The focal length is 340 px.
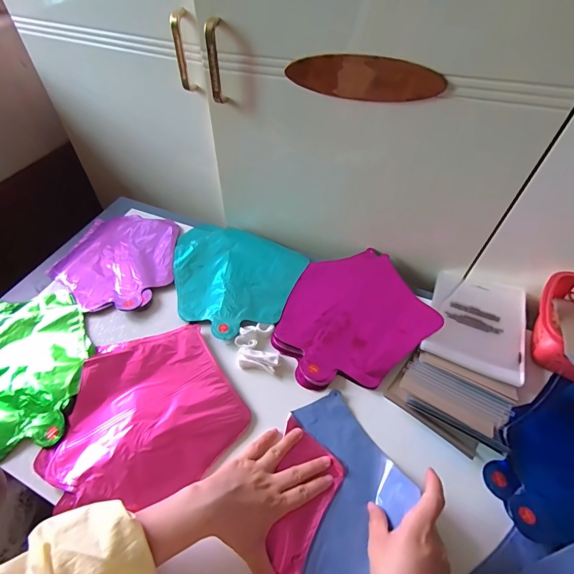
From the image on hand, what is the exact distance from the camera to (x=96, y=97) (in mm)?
899

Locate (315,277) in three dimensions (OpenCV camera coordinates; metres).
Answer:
(0.043, -0.015, 0.602)

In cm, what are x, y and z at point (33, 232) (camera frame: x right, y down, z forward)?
(-66.6, -14.1, 83.4)

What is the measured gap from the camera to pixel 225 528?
330 millimetres

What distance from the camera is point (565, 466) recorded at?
44.4 cm

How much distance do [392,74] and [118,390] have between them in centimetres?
53.9

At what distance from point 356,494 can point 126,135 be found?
110.9 cm

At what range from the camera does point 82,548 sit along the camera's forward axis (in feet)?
0.900

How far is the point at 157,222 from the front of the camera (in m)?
0.708

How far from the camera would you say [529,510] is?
15.28 inches

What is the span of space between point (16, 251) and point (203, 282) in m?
0.581

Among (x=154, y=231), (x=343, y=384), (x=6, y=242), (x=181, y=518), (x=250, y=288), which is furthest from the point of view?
(x=6, y=242)

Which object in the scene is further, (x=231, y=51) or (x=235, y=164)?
(x=235, y=164)

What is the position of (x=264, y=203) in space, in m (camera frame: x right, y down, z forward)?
(-0.050, -0.158, 0.665)

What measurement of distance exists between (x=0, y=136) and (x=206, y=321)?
2.907 ft

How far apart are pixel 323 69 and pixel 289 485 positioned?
1.678 feet

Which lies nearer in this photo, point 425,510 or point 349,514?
point 425,510

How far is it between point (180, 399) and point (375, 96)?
0.472m

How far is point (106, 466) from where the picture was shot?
38.5cm

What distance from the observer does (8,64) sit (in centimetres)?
80.6

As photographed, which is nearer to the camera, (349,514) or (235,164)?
(349,514)

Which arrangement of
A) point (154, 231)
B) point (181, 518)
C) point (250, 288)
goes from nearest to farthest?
point (181, 518)
point (250, 288)
point (154, 231)

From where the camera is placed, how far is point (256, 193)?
654 mm
